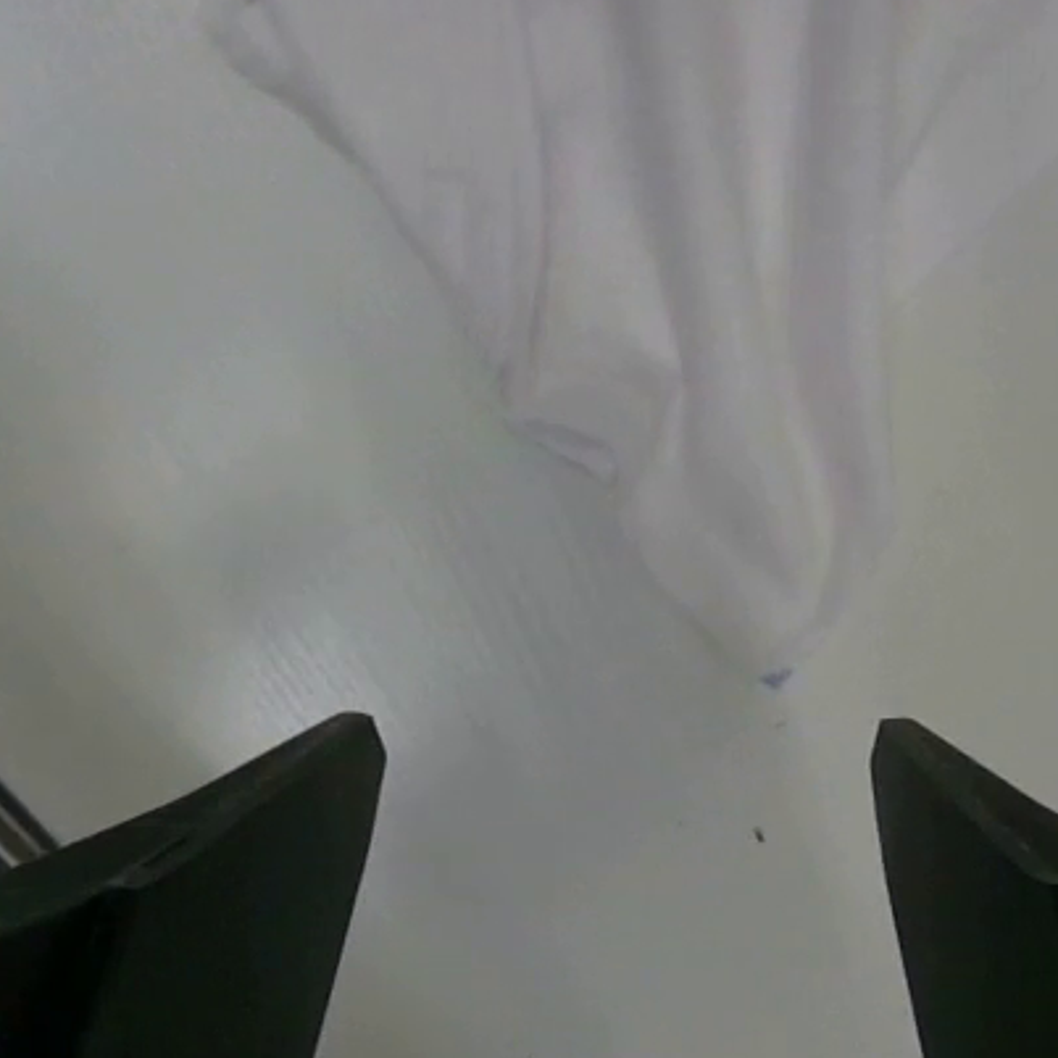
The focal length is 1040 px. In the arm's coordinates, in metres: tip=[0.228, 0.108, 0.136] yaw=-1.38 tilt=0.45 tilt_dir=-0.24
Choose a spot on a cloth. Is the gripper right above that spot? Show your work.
Cloth: at (672, 188)
Spot straight below the gripper: (543, 457)
Gap right in the image ≈ 0.033 m
Gap up in the image ≈ 0.063 m
Image right, in the arm's axes = (cos(yaw), sin(yaw)) = (cos(-1.38), sin(-1.38)) = (0.190, -0.982)
Image up, in the arm's axes = (-sin(yaw), cos(yaw)) = (0.982, 0.190)
Move = gap right · image right + gap up · image up = 0.033 · (0.190, -0.982) + 0.063 · (0.982, 0.190) = (0.068, -0.020) m
New position = tip + move = (0.228, 0.108) + (0.068, -0.020) = (0.296, 0.088) m
Length of the move = √(0.068² + (-0.020)²) = 0.071 m
Lined up (within 0.02 m)? 0.071 ≥ 0.02, so no
